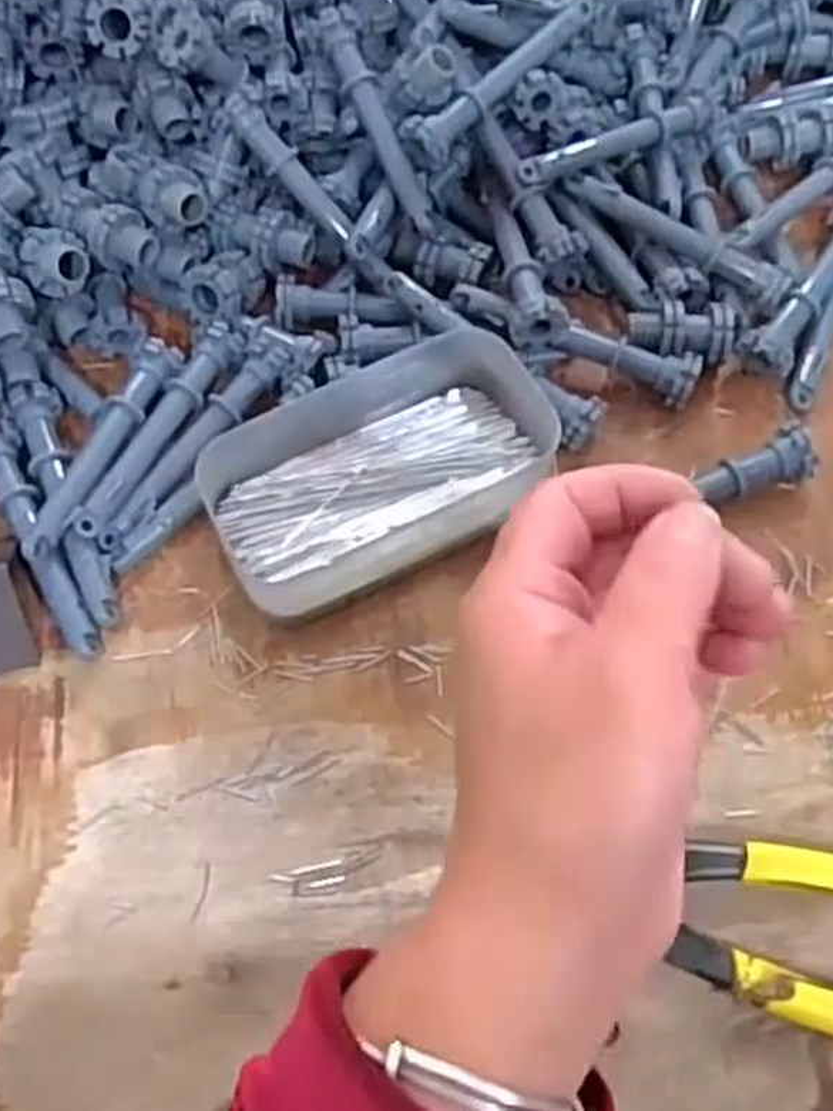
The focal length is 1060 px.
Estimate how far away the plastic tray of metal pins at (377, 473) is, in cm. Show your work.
Endpoints: (221, 549), (546, 396)
Actual span ≈ 12.5 cm
Span in the image = √((546 - 221)² + (549 - 396)²) = 359 px
Depth = focal length × actual span / span in the image = 1060 × 12.5 / 359 = 36.9 cm
